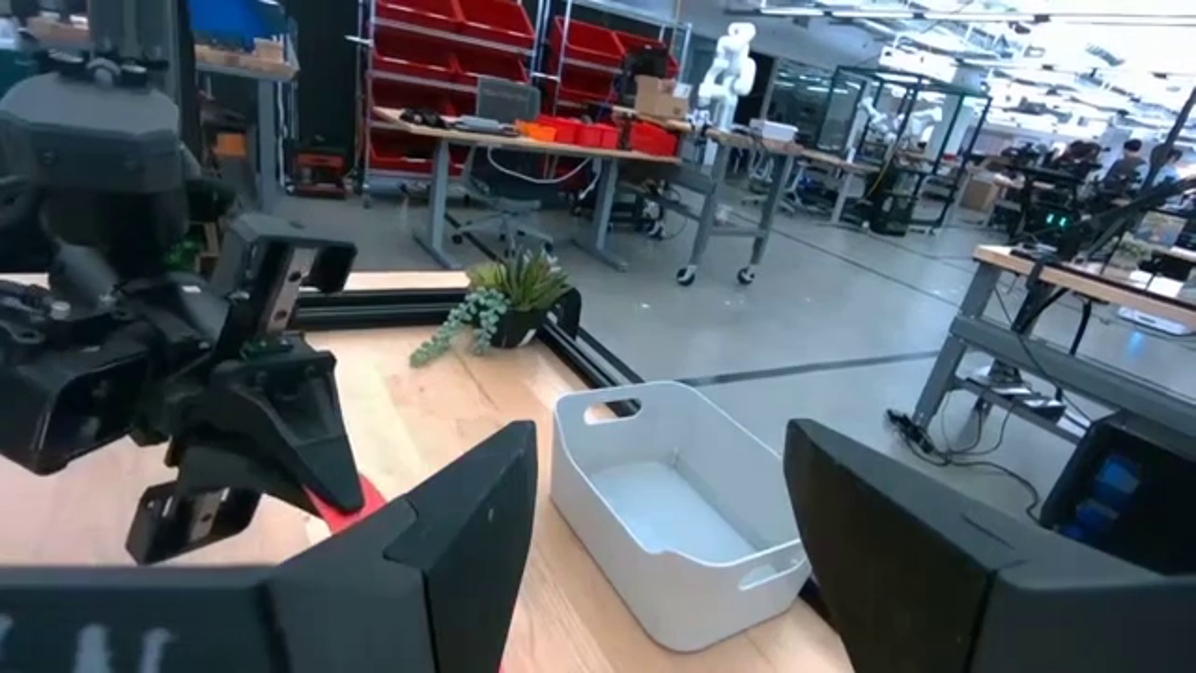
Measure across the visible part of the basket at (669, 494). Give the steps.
Real span ≈ 15.1 cm
Edges: (594, 560), (759, 443)
Apparent span = √((759 - 594)² + (560 - 443)²) = 202 px
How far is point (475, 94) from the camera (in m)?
3.535
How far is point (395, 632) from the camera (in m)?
0.052
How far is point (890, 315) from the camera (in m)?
3.946
